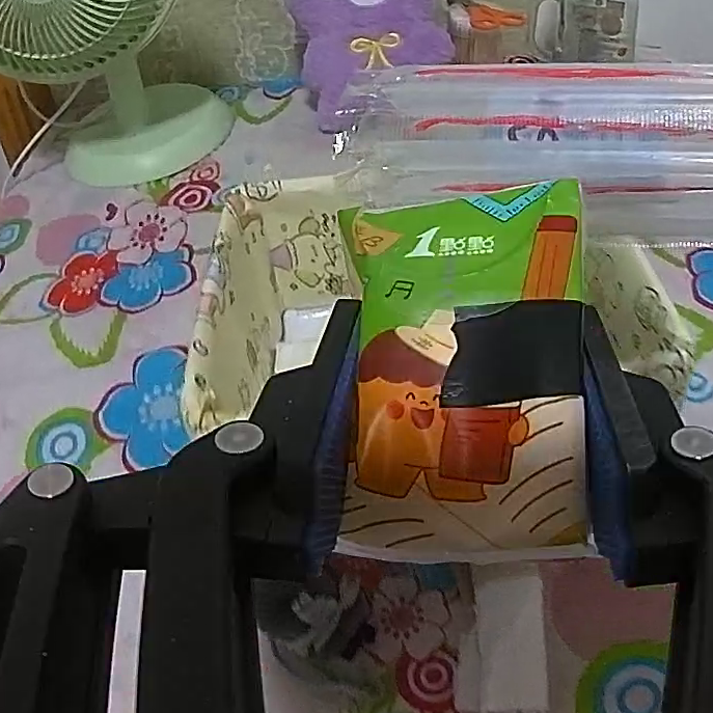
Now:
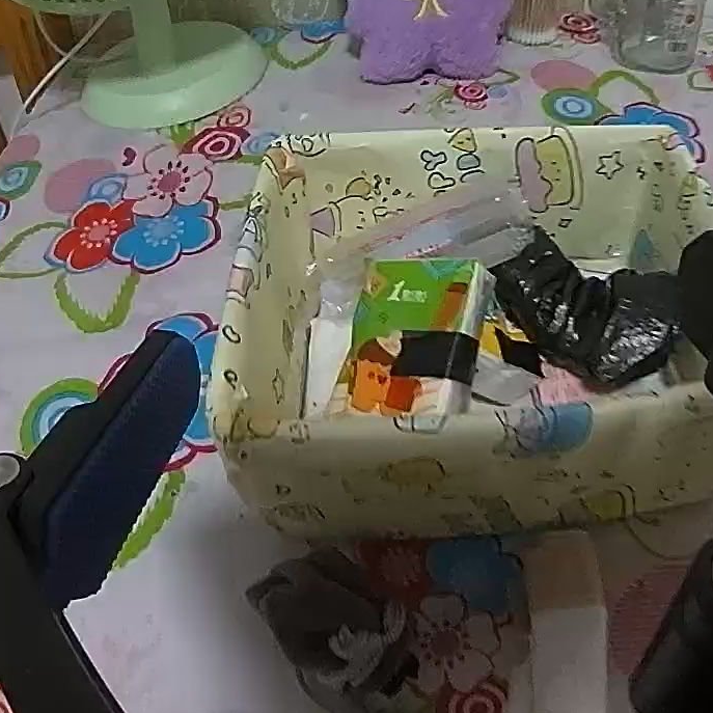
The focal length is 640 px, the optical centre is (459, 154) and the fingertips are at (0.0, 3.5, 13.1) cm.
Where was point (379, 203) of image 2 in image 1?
[328, 239]
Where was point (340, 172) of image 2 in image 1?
[293, 213]
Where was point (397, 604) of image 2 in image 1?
[353, 577]
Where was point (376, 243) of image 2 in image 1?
[328, 274]
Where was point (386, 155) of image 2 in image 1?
[332, 195]
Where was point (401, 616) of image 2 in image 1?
[355, 586]
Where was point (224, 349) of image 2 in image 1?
[194, 360]
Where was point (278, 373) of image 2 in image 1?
[244, 382]
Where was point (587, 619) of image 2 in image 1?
[525, 588]
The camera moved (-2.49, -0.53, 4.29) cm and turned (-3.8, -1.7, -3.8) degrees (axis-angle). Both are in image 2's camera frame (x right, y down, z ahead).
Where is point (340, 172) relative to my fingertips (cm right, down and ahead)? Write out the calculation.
Match in image 1: (293, 213)
Lens distortion: too large to triangulate
Estimated depth ≈ 29.2 cm
Right of the camera = (x - centre x) * depth / focal length = (340 - 459) * 29.2 / 640 = -5.4 cm
Down from the camera = (y - centre y) * depth / focal length = (172 - 154) * 29.2 / 640 = 0.8 cm
Offset = (right, down, depth) - fingertips = (-5.4, 0.8, 29.2) - (0.0, 3.5, 13.1) = (-5.4, -2.7, 16.1) cm
Would closing now pinch that exact spot? no
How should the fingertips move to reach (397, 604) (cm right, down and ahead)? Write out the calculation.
Match in image 1: (353, 577)
Lens distortion: large, but it mostly cancels out here
Corrected for the turn = (353, 577) rotated by (3.8, 1.7, 3.8) degrees = (351, 510)
Shift in y = 510 - 604 = -94 px
Pixels from centre = 510 - 154 = 356 px
Depth = (focal length * move down - pixels from centre * move ahead) / shift = (640 * (-0.53) - 356 * 4.29) / (-94) = (-339.2 - 1527.24) / (-94) = -1866.44 / (-94) = 19.9 cm
Right of the camera ≈ -2.4 cm
Down from the camera ≈ 17.2 cm
Offset = (right, down, depth) - fingertips = (-2.4, 17.2, 19.9) - (0.0, 3.5, 13.1) = (-2.4, 13.7, 6.8) cm
Would closing now pinch that exact spot? no
